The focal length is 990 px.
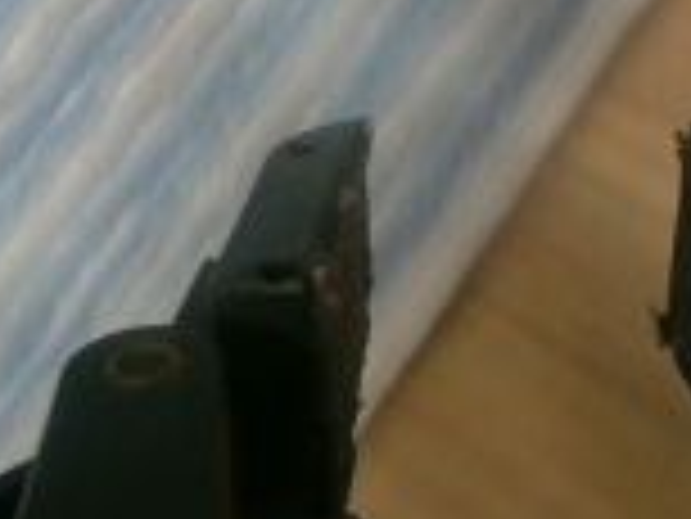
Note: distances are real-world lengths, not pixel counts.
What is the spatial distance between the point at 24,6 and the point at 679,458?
12.2 cm

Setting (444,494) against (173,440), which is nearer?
(173,440)

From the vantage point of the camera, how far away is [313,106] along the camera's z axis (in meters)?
0.15

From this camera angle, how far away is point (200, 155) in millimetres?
152

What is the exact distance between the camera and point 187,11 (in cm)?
15.3

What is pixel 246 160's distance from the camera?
0.15m

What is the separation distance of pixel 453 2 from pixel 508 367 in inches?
2.26

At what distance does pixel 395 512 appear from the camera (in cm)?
14.9

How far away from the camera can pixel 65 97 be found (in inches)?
6.01

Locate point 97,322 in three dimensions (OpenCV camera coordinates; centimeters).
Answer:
(-3.7, 0.9, 15.1)

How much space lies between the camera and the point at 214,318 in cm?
7.5

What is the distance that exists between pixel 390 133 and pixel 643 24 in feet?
0.14

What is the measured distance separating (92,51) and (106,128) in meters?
0.01

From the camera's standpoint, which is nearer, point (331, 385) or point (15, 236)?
point (331, 385)

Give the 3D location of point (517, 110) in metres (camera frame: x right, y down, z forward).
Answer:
(0.027, -0.023, 0.151)

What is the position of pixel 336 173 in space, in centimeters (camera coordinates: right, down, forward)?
(-0.1, -0.8, 9.2)

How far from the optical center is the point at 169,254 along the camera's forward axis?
151 mm

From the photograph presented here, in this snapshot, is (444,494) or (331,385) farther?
(444,494)

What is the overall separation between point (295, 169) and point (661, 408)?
82mm

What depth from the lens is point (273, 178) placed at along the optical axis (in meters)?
0.09

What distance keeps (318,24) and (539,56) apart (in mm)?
35
